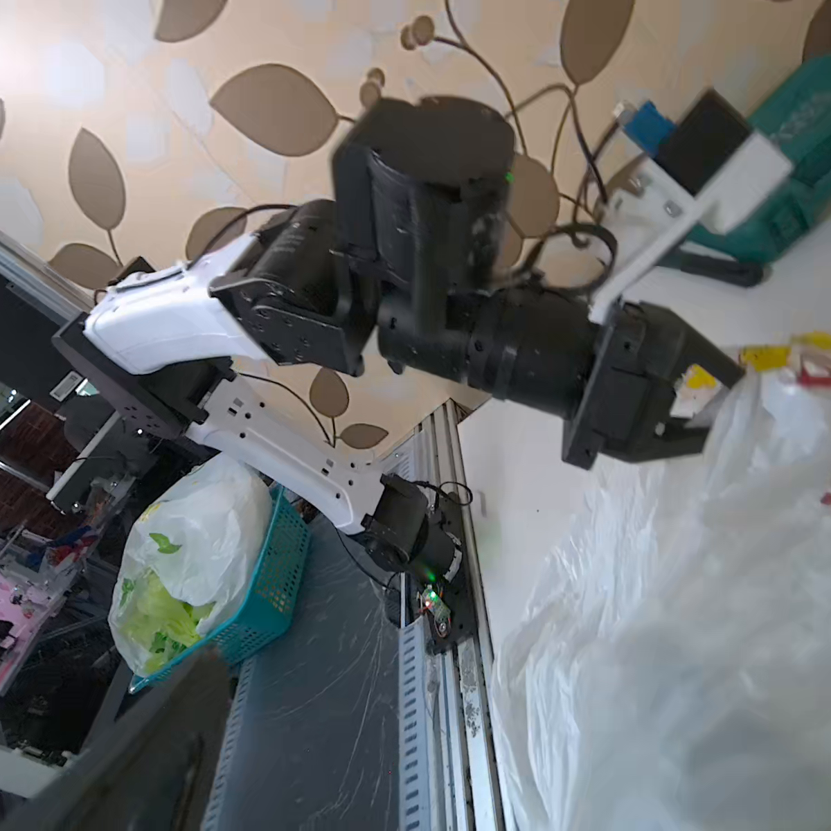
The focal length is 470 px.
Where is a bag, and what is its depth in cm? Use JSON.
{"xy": [195, 538], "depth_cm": 73.4}
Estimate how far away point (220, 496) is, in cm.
76.4
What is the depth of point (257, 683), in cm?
74.5
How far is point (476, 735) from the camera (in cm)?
43.7
